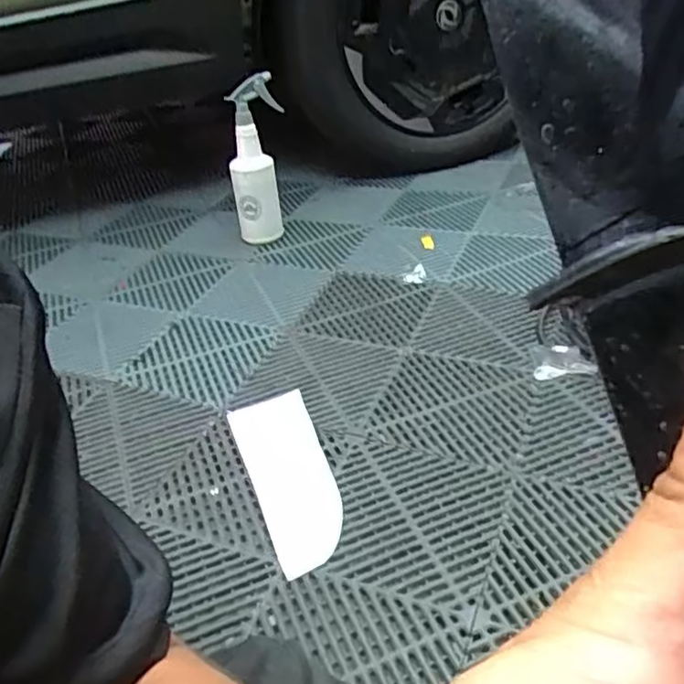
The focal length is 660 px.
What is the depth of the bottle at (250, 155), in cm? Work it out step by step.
Opposite edges: (253, 74), (264, 244)
Actual size ≈ 33.2 cm
Apparent size = sqrt((264 - 253)^2 + (244 - 74)^2) = 170 px
Depth = focal length * actual size / apparent size = 660 * 33.2 / 170 = 128.9 cm
